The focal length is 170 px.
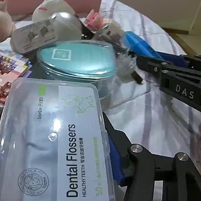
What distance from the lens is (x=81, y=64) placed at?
0.442ft

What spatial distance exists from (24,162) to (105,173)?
40 mm

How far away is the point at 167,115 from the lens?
16.5 cm

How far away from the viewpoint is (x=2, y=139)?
0.237 ft

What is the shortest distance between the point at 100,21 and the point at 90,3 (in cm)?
12.3

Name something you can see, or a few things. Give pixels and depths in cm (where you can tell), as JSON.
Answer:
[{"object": "clear dental flosser box", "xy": [52, 146]}, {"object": "teal tin", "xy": [77, 61], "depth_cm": 13.6}]

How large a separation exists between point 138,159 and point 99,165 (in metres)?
0.02

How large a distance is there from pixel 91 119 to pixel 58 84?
0.03m

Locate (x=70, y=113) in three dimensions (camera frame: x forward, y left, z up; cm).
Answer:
(9.6, 1.7, -0.8)

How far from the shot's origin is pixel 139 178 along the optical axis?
2.76 inches

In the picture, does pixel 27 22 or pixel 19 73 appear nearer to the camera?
pixel 19 73

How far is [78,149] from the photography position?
0.275 feet

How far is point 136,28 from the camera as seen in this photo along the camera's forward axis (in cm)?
28.6

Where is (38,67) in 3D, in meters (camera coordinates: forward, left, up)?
(0.129, 0.050, 0.026)

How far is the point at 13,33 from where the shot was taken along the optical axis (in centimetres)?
12.5

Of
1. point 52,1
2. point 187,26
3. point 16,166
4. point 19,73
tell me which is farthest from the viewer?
point 187,26

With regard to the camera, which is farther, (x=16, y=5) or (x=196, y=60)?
(x=16, y=5)

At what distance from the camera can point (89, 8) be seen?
28.9cm
